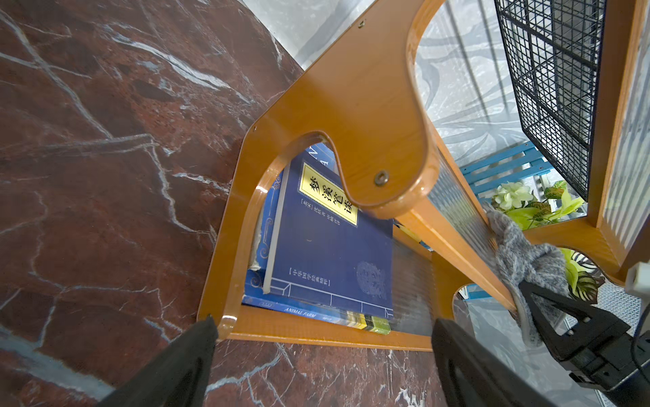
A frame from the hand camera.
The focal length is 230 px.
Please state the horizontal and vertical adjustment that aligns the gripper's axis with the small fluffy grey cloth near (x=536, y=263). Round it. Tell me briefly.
The gripper should go 30cm right and 13cm down.

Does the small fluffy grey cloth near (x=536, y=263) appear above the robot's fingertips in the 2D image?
Yes.

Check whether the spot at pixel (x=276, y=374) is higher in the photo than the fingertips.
No.

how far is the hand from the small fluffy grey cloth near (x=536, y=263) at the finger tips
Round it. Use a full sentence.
The gap from the gripper tips to the small fluffy grey cloth is around 37cm.

